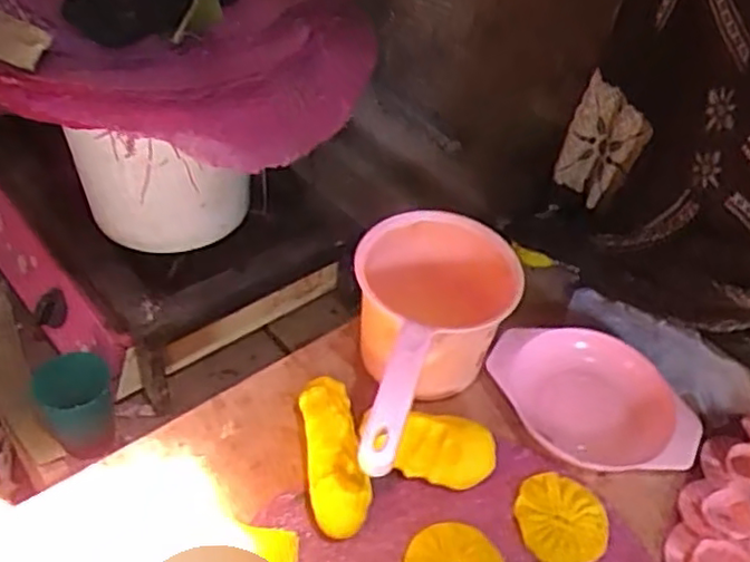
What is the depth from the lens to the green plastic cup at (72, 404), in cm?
81.3
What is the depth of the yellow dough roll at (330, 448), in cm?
61.5
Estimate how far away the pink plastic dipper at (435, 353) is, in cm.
63.4
